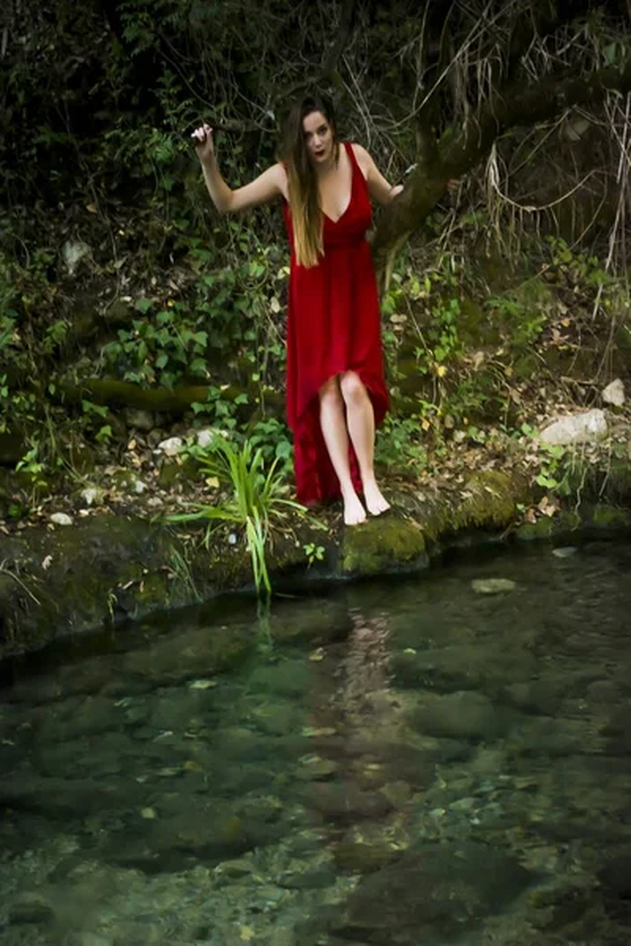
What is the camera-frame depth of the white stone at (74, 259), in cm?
656.6
